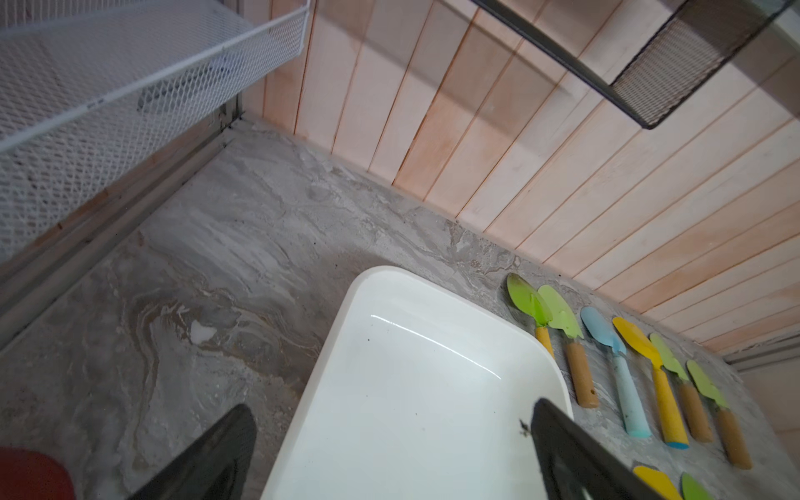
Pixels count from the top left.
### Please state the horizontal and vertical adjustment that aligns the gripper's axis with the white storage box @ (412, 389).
2.0 cm to the right; 15.6 cm down

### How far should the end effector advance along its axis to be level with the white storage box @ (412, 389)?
approx. 13.5 cm

